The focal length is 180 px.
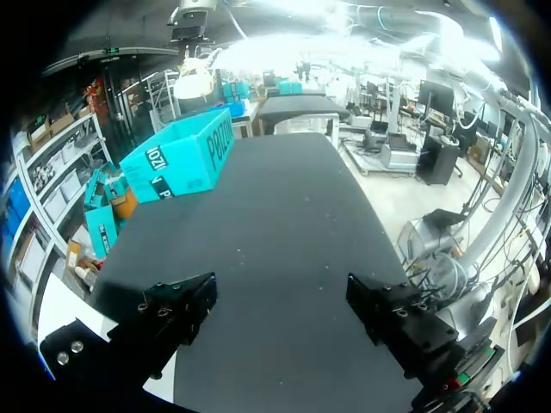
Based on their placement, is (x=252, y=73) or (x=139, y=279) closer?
(x=139, y=279)

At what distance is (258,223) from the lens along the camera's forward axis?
36.1cm

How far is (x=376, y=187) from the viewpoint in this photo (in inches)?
63.99

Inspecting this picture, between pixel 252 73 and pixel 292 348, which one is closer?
pixel 292 348

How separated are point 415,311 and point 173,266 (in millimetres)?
362

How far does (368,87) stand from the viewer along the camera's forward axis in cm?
268.7

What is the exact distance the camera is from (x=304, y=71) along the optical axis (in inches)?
48.90

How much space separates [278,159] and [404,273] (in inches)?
18.47

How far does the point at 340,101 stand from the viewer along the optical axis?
3376 mm

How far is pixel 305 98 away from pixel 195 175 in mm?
1868

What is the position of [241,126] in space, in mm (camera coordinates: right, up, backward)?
(-311, 679, -1298)

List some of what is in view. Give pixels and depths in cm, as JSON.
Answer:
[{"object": "shoebox", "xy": [182, 158], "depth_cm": 38.9}]

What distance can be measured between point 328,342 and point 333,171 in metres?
0.419

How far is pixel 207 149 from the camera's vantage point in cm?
43.1

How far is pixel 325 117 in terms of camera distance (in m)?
1.204

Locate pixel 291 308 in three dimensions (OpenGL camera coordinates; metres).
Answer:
(0.015, -0.135, -0.231)

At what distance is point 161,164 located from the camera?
0.390 m
